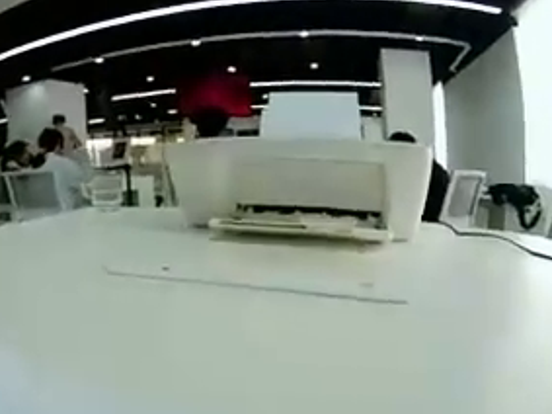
- the white table at <98, 395> ↔ the spot at pixel <352, 262> distance: 34.8 cm
- deeper object, the white table at <98, 395> vs the white printer at <299, 182>: the white printer
- proximity winner the single flat sheet at <311, 118> vs the spot at pixel <78, 86>: the single flat sheet at <311, 118>
